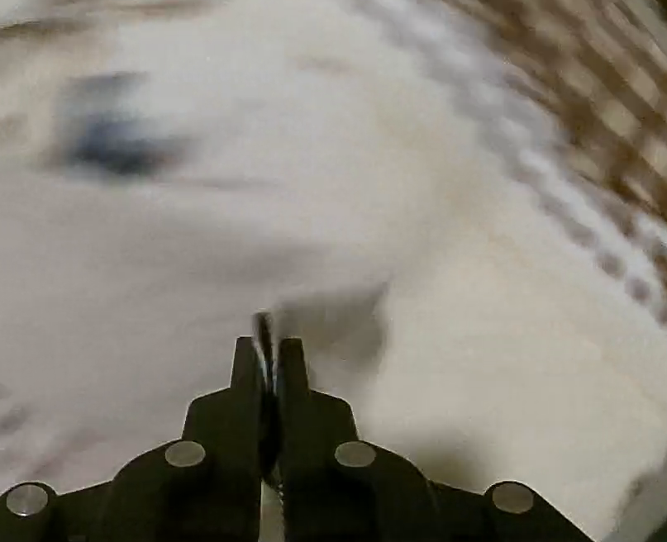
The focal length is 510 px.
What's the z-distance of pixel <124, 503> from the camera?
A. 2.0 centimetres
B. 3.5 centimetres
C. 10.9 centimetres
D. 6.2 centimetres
D
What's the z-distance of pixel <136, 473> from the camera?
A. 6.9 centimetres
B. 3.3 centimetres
A
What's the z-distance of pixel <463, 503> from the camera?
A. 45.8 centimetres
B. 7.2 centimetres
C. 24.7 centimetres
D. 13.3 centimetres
B
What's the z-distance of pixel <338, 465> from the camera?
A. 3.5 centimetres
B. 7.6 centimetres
B
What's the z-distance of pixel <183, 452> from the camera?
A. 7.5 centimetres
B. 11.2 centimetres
A
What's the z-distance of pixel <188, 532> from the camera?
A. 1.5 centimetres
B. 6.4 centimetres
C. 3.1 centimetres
B
